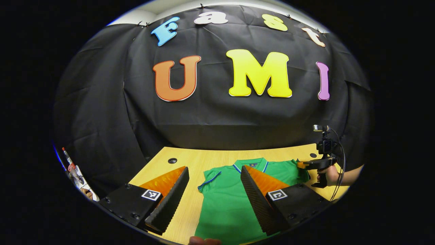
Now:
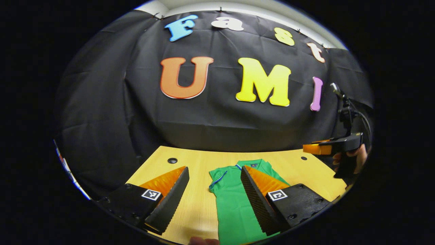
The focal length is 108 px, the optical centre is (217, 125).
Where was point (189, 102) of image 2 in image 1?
[184, 103]
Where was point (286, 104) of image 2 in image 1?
[289, 94]
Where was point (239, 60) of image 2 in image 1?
[227, 53]
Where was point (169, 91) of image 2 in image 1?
[163, 95]
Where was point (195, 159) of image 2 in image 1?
[195, 159]
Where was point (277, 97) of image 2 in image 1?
[276, 88]
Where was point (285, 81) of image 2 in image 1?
[284, 69]
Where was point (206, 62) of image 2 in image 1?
[194, 61]
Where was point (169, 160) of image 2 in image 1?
[169, 161]
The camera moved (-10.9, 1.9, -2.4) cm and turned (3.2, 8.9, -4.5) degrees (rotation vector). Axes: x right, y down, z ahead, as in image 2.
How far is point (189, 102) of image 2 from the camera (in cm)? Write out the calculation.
Match in image 1: (184, 103)
Lens distortion: too large to triangulate
Depth: about 56.0 cm
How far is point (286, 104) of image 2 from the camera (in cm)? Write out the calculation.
Match in image 1: (289, 94)
Lens distortion: too large to triangulate
Depth: about 56.1 cm
